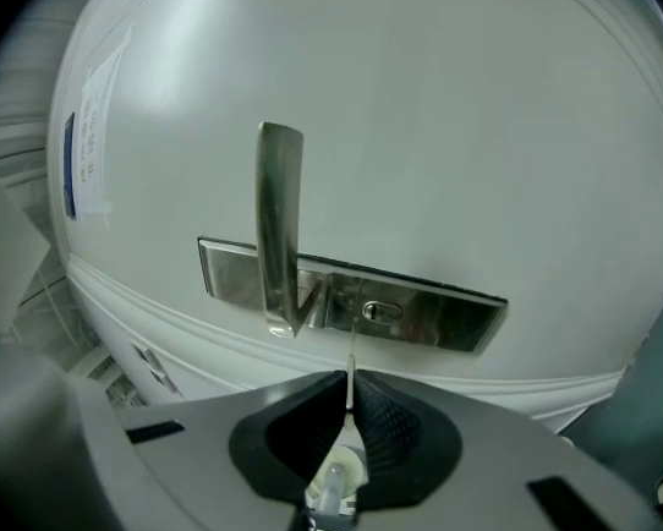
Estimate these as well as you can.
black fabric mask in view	False
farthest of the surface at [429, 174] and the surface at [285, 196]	surface at [429, 174]
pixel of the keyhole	[381, 312]
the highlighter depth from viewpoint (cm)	No highlighter visible
